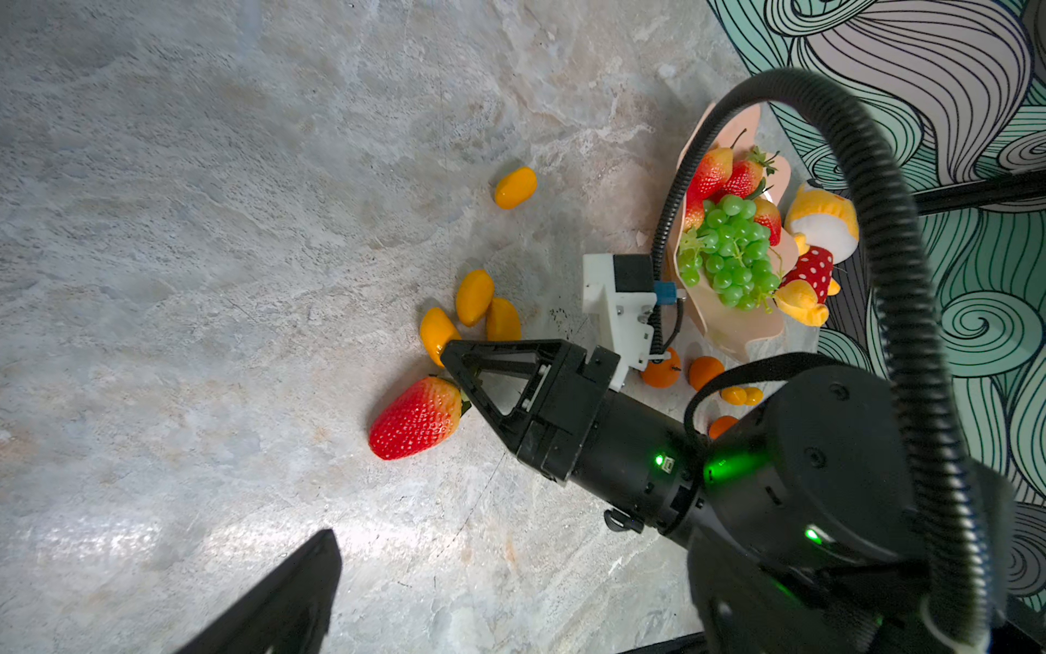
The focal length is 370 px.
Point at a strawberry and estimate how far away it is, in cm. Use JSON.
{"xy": [419, 418], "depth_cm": 22.3}
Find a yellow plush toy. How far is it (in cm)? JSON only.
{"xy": [822, 216], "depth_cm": 53.0}
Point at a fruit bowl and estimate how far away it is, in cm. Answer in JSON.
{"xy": [731, 328], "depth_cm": 42.5}
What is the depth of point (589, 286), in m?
0.238
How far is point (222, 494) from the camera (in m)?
0.192
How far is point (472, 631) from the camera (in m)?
0.280
